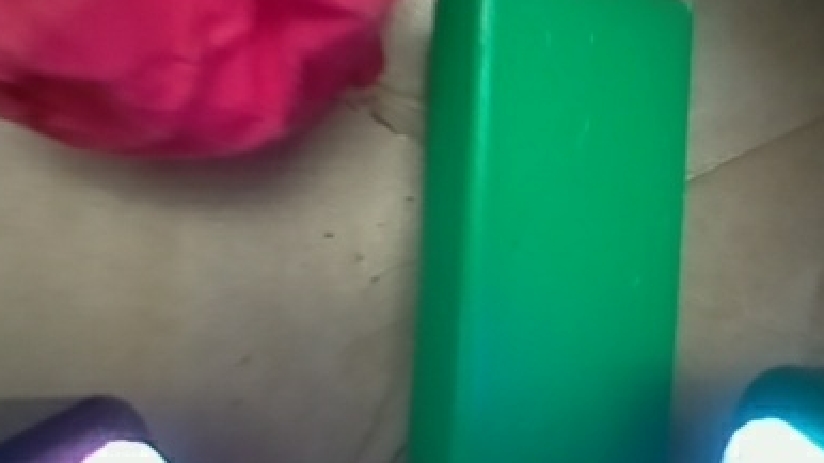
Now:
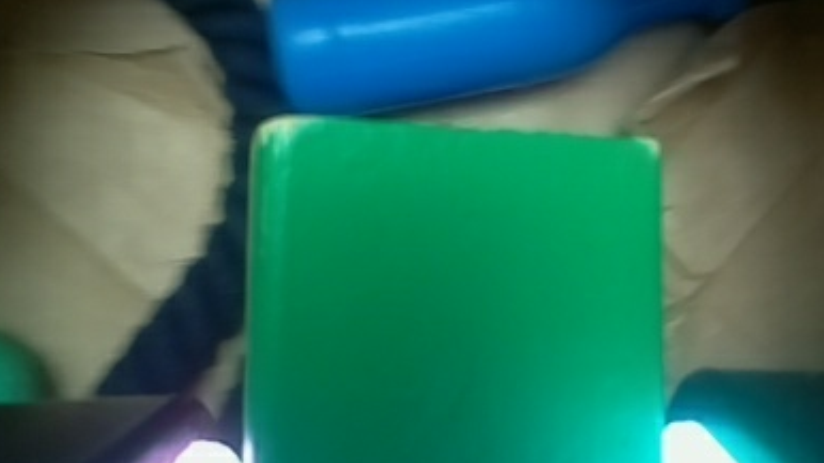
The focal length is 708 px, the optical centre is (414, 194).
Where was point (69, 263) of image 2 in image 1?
out of view
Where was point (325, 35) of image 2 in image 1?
out of view
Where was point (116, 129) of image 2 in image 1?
out of view
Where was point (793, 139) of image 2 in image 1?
out of view
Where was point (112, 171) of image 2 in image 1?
out of view
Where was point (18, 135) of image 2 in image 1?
out of view
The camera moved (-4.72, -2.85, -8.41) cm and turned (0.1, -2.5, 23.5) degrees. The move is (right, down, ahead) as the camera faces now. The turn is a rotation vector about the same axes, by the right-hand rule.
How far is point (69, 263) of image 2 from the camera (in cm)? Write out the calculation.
Same point in image 1: out of view, so can't triangulate
Estimated depth ≈ 17.3 cm
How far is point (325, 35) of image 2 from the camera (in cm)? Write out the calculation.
Same point in image 1: out of view, so can't triangulate
Estimated depth ≈ 14.5 cm
